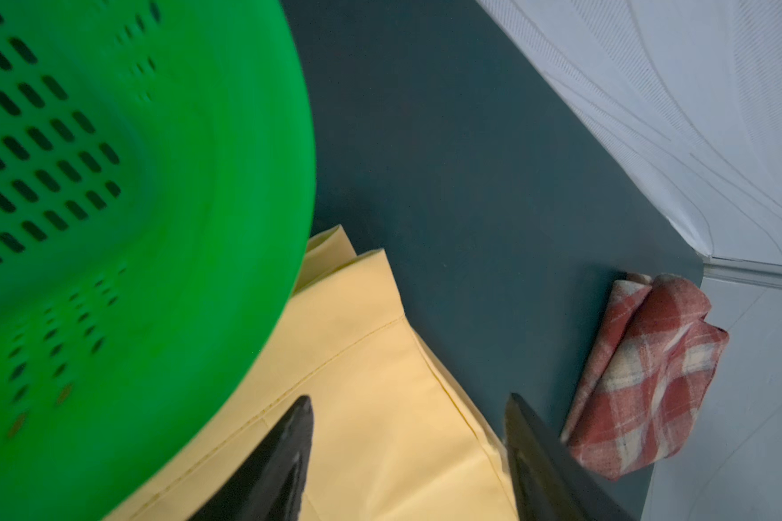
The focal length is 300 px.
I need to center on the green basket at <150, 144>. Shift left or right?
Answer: left
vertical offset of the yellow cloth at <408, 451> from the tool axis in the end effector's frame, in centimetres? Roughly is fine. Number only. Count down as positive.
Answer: 12
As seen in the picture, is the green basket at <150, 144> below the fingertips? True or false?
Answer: False.
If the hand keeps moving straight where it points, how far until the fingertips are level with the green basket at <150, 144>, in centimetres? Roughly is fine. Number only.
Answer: 6
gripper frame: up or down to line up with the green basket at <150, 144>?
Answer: up
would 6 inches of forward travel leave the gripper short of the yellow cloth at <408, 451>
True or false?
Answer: False.
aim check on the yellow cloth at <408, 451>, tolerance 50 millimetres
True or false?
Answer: False.
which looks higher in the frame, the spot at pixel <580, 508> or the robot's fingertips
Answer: The robot's fingertips.
